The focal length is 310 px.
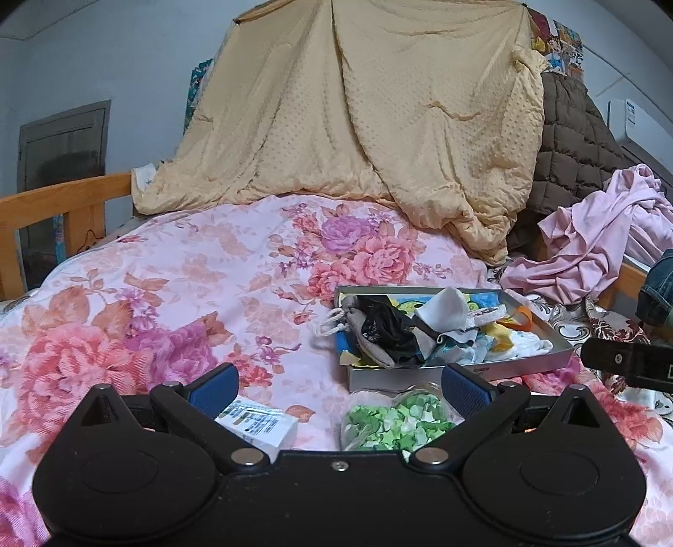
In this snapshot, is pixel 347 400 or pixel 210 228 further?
pixel 210 228

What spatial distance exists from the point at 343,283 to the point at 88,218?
1.852ft

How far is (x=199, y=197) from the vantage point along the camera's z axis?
70.4cm

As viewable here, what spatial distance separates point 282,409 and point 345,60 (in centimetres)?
109.2

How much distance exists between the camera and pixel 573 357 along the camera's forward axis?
39.0 cm

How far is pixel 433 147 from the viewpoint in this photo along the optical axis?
91.5cm

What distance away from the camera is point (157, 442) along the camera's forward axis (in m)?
0.06

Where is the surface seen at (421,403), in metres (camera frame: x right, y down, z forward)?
(0.079, 0.111, 0.286)

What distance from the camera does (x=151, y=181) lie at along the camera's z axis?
2.155 ft

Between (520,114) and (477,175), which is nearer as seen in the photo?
(520,114)

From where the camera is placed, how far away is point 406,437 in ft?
0.81

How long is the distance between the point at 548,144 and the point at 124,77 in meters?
1.76

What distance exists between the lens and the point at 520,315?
50.1 cm

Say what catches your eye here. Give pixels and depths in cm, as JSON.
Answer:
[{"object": "white cloth", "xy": [446, 312], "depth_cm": 38.3}, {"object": "yellow blanket", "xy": [370, 110], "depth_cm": 89.4}, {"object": "white carton", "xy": [257, 425], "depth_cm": 24.4}, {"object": "shallow grey metal tray", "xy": [543, 323], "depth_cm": 46.4}]

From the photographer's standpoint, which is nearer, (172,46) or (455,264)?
(455,264)

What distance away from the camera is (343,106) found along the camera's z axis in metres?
0.90

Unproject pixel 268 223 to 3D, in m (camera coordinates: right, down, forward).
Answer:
(-0.167, -0.154, 0.703)

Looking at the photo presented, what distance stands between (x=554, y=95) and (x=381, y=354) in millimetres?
918
